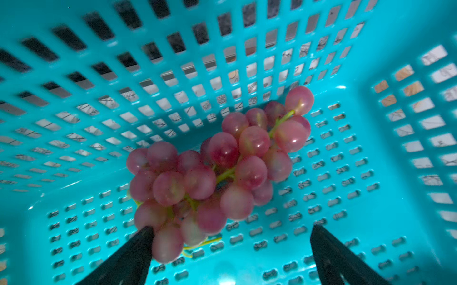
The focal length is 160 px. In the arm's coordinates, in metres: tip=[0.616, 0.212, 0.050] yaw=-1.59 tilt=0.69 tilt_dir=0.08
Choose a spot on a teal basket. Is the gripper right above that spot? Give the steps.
Teal basket: pixel (121, 75)
Going straight down, the gripper lands at: (234, 223)
Offset right in the image ≈ -0.049 m
Offset up in the image ≈ 0.075 m
Image right, in the arm's axes = (cos(yaw), sin(yaw)) = (cos(-1.59), sin(-1.59)) = (-0.019, -1.000)
Image up, in the arm's axes = (-sin(yaw), cos(yaw)) = (1.000, -0.019)
Move = offset right · image right + offset up · image up = -0.049 · (-0.019, -1.000) + 0.075 · (1.000, -0.019) = (0.076, 0.048) m
Target = tip + move = (0.616, 0.212) + (0.076, 0.048) = (0.692, 0.260) m
Distance to move = √(0.076² + 0.048²) = 0.090 m
Lined up (within 0.02 m)? 0.090 ≥ 0.02, so no
